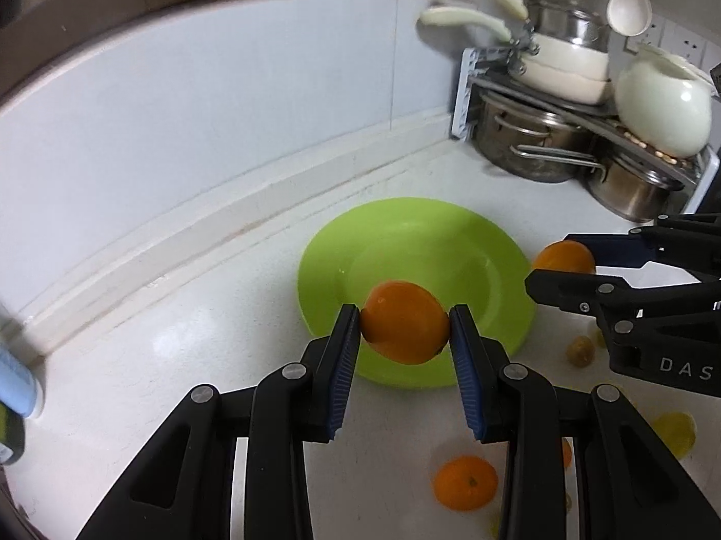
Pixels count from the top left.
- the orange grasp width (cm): 3.3
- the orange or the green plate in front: orange
